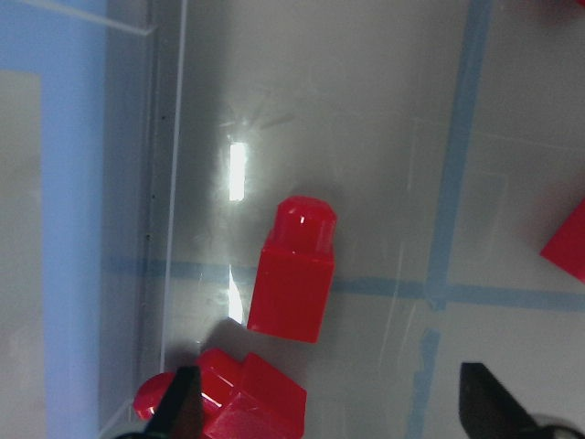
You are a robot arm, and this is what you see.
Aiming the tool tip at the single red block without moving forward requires 0.01 m left and 0.03 m up.
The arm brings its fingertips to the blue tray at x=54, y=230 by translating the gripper 0.10 m left, 0.06 m up and 0.00 m back.
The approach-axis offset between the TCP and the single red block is 0.02 m.
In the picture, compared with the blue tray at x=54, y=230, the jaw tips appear lower.
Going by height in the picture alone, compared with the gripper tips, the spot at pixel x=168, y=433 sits lower.
